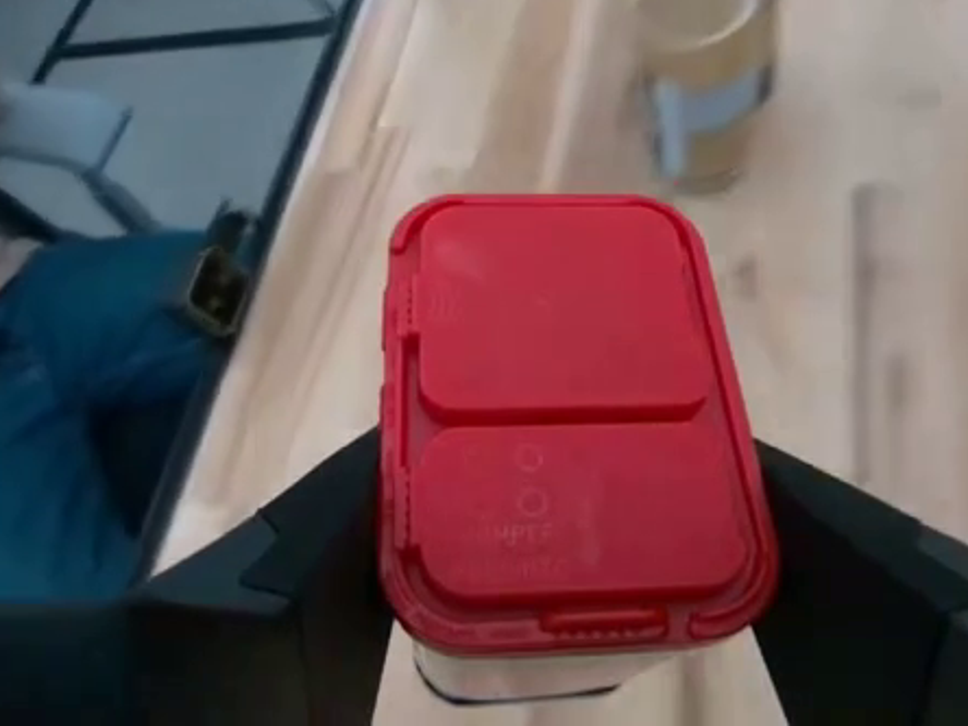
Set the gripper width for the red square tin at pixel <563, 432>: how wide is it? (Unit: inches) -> 1.8 inches
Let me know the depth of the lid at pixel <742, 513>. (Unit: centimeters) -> 8.4 centimeters
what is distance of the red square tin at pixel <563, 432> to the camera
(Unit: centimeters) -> 8.6 centimeters
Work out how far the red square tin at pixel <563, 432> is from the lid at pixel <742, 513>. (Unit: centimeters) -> 2.3 centimeters
